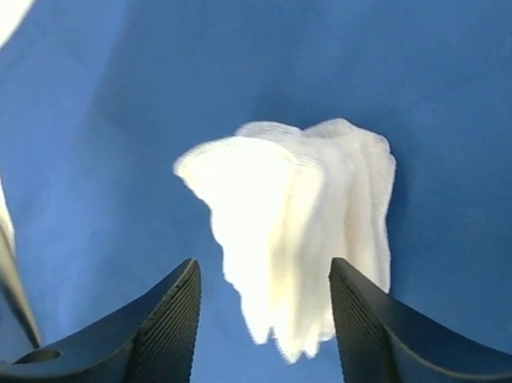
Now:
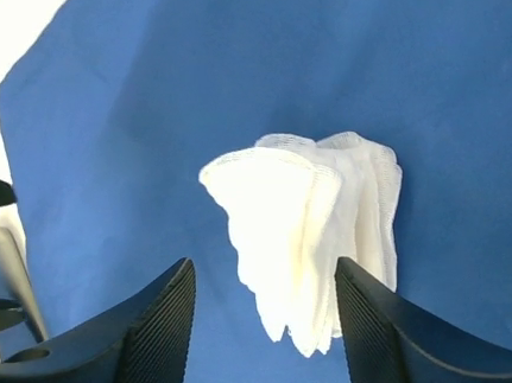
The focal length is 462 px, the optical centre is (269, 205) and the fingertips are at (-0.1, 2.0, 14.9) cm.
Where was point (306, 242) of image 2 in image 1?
[288, 239]
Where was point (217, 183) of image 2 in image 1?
[197, 175]
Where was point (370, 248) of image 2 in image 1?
[361, 245]
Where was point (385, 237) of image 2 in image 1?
[378, 233]
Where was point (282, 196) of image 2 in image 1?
[263, 190]
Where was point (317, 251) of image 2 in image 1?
[301, 249]
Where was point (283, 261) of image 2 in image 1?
[265, 261]
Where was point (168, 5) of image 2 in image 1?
out of view
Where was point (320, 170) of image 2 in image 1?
[302, 161]
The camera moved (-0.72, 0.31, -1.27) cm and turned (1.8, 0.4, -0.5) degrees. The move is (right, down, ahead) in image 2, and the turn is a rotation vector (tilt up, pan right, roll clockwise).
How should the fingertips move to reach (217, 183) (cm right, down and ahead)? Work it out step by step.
In image 1: (197, 175)
Lens distortion: small
Corrected for the turn = (197, 175) rotated by (-1.8, -0.4, 0.5) degrees = (194, 189)
Shift in x = 194 - 217 = -23 px
Pixels from centre = 194 - 269 = -75 px
Depth = (focal length · move right - pixels from centre · move ahead) / shift = (462 · (-0.72) - (-75) · (-1.27)) / (-23) = (-332.64 - 95.25) / (-23) = -427.89 / (-23) = 18.6 cm
Right of the camera = (x - centre x) · depth / focal length = (217 - 269) · 18.6 / 462 = -2.1 cm
Down from the camera = (y - centre y) · depth / focal length = (183 - 205) · 18.6 / 462 = -0.9 cm
From the fingertips = (right, down, depth) - fingertips = (-2.1, -0.9, 18.6) - (-0.1, 2.0, 14.9) = (-2.0, -2.9, 3.7) cm
If I closed now, would that point be between the fingertips? no
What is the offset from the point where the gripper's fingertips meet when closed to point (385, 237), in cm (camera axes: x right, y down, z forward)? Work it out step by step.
In image 1: (378, 233)
Lens distortion: small
Corrected for the turn = (378, 233) rotated by (-1.8, -0.4, 0.5) degrees = (375, 248)
Shift in y = 248 - 237 = 11 px
Pixels from centre = 248 - 205 = 43 px
Depth = (focal length · move down - pixels from centre · move ahead) / shift = (462 · 0.31 - 43 · (-1.27)) / 11 = (143.22 - (-54.61)) / 11 = 197.83 / 11 = 18.0 cm
Right of the camera = (x - centre x) · depth / focal length = (385 - 269) · 18.0 / 462 = 4.5 cm
Down from the camera = (y - centre y) · depth / focal length = (237 - 205) · 18.0 / 462 = 1.2 cm
From the fingertips = (right, down, depth) - fingertips = (4.5, 1.2, 18.0) - (-0.1, 2.0, 14.9) = (4.6, -0.8, 3.1) cm
If I closed now, would that point be between the fingertips? no
